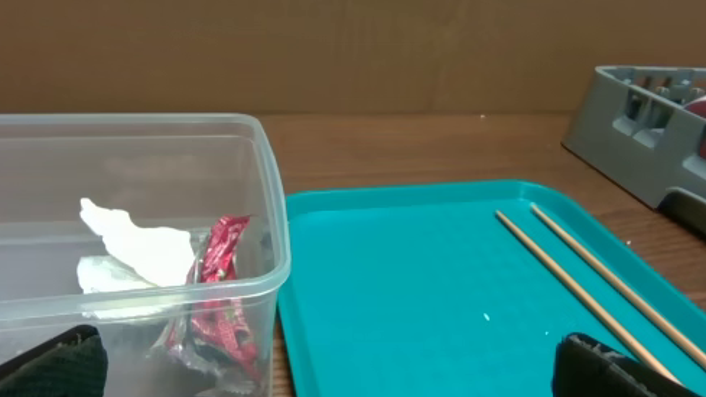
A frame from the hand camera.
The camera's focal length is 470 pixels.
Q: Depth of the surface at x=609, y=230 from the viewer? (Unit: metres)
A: ~0.461 m
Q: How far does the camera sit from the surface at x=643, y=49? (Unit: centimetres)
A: ~68.6 cm
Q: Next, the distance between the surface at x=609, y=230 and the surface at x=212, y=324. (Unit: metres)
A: ~0.401 m
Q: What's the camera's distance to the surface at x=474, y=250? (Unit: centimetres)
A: ~40.3 cm
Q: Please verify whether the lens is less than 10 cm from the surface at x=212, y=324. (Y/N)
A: N
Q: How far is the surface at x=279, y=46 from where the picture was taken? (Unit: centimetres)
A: ~55.5 cm
